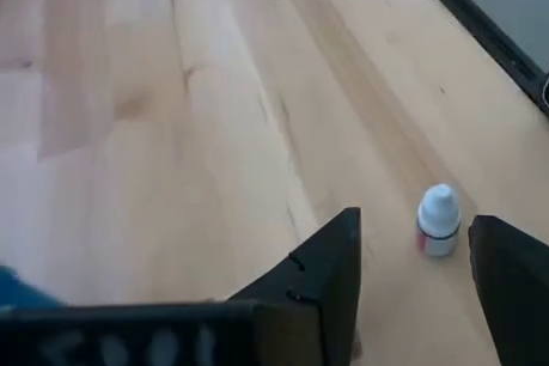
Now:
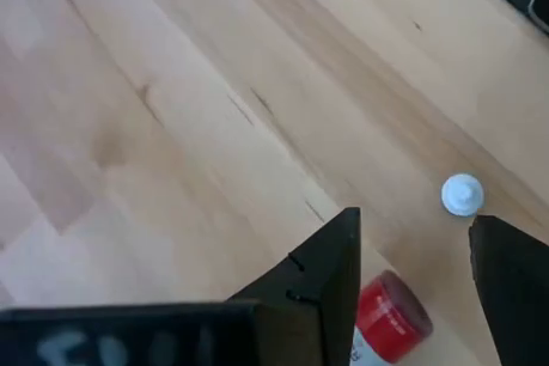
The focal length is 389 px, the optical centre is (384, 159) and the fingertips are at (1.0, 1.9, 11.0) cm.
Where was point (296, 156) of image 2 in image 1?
[293, 159]
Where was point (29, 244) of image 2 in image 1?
[5, 160]
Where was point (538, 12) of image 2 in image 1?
out of view
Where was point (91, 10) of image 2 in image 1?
[183, 13]
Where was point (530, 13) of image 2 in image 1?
[542, 102]
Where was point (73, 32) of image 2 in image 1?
[160, 23]
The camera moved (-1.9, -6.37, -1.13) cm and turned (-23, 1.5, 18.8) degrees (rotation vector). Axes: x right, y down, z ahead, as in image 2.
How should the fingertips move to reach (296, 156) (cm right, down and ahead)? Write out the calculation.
Match in image 1: (293, 159)
Lens distortion: small
Corrected for the turn = (293, 159) rotated by (23, -1.5, -18.8) degrees = (254, 31)
Disparity in y = 31 - 156 = -125 px
Pixels from centre = 31 - 159 = -128 px
Depth = (focal length * move down - pixels from centre * move ahead) / disparity = (389 * (-6.37) - (-128) * (-1.13)) / (-125) = (-2477.93 - 144.64) / (-125) = -2622.57 / (-125) = 21.0 cm
Right of the camera = (x - centre x) * depth / focal length = (296 - 384) * 21.0 / 389 = -4.8 cm
Down from the camera = (y - centre y) * depth / focal length = (156 - 159) * 21.0 / 389 = -0.2 cm
Offset = (right, down, depth) - fingertips = (-4.8, -0.2, 21.0) - (1.0, 1.9, 11.0) = (-5.8, -2.1, 10.0) cm
Would closing now pinch that exact spot? no
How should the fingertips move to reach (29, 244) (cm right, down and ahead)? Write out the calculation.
Match in image 1: (5, 160)
Lens distortion: small
Corrected for the turn = (5, 160) rotated by (23, -1.5, -18.8) degrees = (-26, 132)
Disparity in y = 132 - 244 = -112 px
Pixels from centre = 132 - 159 = -27 px
Depth = (focal length * move down - pixels from centre * move ahead) / disparity = (389 * (-6.37) - (-27) * (-1.13)) / (-112) = (-2477.93 - 30.51) / (-112) = -2508.44 / (-112) = 22.4 cm
Right of the camera ≈ -20.8 cm
Down from the camera ≈ 5.0 cm
Offset = (right, down, depth) - fingertips = (-20.8, 5.0, 22.4) - (1.0, 1.9, 11.0) = (-21.8, 3.1, 11.4) cm
Would closing now pinch that exact spot? no
